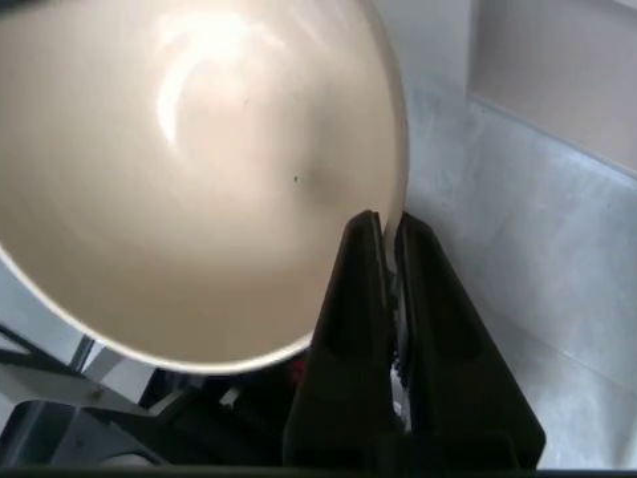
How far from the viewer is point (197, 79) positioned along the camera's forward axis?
0.617 feet

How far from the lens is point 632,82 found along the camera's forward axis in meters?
0.468

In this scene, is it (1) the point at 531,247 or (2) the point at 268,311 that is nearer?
(2) the point at 268,311

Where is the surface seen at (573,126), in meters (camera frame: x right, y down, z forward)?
(0.303, -0.133, 0.491)

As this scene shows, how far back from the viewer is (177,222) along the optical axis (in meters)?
0.201

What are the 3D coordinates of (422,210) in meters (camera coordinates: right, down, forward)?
(0.161, -0.044, 0.662)

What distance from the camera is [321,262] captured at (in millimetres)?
175

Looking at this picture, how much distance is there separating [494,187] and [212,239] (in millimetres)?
533

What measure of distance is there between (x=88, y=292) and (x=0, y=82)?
84 mm

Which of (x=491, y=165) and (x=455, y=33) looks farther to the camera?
(x=491, y=165)

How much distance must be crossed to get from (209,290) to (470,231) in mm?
526

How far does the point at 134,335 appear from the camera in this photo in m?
0.175

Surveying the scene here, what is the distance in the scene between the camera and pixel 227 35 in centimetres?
17.7

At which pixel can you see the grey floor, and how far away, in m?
(596, 306), 0.583 m

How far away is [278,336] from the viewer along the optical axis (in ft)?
0.528

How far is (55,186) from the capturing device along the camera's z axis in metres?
0.185

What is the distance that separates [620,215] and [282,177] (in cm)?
58.4

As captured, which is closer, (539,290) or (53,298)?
(53,298)
